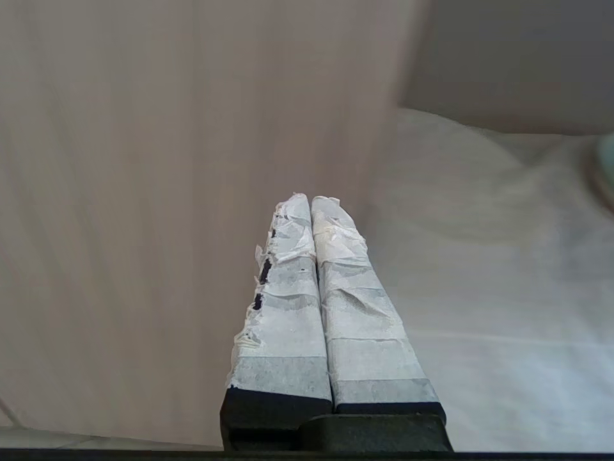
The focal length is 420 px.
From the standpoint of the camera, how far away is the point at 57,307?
36.6 centimetres

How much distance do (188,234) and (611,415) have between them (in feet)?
1.158

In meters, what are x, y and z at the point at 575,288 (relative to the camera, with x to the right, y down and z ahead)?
(0.245, 0.053, 0.391)

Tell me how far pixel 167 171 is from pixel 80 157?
57 millimetres

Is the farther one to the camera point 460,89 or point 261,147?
point 460,89

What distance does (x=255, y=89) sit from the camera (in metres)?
0.226

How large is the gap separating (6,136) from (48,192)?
0.147ft

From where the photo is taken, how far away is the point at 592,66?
570 millimetres

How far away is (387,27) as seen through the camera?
0.205 metres

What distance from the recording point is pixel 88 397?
0.504 m

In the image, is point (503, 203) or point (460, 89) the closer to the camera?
point (503, 203)

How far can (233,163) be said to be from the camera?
0.850ft

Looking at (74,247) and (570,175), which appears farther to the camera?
(570,175)

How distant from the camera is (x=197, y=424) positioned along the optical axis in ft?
1.875

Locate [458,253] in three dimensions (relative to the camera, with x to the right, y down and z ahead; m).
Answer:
(0.137, 0.021, 0.384)

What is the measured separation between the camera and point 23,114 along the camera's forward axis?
0.233 meters

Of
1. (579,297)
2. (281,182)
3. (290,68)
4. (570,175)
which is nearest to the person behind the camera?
(290,68)

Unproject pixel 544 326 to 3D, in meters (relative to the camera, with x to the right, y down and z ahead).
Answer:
(0.203, 0.082, 0.365)

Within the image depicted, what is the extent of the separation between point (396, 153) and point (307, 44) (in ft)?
0.943

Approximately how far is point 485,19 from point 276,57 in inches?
16.91

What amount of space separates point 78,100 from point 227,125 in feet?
0.285

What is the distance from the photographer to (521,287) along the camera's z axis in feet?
1.252

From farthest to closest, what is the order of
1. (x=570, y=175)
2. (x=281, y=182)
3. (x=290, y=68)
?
1. (x=570, y=175)
2. (x=281, y=182)
3. (x=290, y=68)
